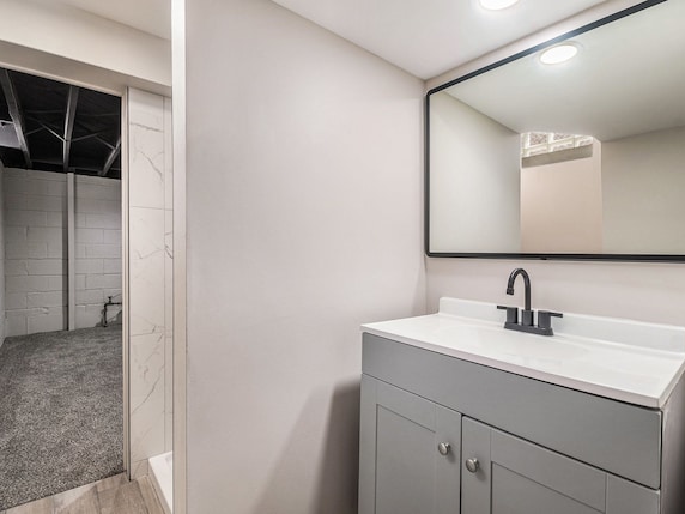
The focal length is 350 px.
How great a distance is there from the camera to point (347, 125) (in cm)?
159

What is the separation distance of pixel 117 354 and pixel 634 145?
4.89 m

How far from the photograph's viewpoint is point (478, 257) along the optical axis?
1.68 metres

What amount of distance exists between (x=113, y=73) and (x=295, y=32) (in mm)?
991

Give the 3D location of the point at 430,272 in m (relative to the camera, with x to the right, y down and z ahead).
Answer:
(0.48, 0.09, 1.92)

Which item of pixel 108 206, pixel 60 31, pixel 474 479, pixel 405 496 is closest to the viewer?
pixel 474 479

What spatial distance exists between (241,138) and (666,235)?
150cm

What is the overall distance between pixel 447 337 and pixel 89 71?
2057mm

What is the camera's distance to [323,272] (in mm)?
1514

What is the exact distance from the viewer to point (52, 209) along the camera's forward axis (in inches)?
202

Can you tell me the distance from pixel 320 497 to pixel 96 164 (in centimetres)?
560

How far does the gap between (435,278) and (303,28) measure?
1.33 metres

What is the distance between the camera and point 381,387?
1366 millimetres

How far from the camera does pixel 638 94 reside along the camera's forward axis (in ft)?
4.05

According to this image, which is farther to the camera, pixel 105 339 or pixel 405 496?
pixel 105 339

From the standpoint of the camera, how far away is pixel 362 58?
1.64 meters

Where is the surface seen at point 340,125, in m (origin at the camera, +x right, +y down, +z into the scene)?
(-0.01, -0.59, 1.56)

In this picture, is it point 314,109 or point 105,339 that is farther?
point 105,339

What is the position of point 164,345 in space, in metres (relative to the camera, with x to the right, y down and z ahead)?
(-1.05, 0.53, 2.08)

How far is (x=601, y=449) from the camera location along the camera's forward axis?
820mm

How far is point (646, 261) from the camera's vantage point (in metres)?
1.21

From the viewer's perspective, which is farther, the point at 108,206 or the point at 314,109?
the point at 108,206

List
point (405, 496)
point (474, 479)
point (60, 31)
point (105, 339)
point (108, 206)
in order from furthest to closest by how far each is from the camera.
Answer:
point (108, 206)
point (105, 339)
point (60, 31)
point (405, 496)
point (474, 479)
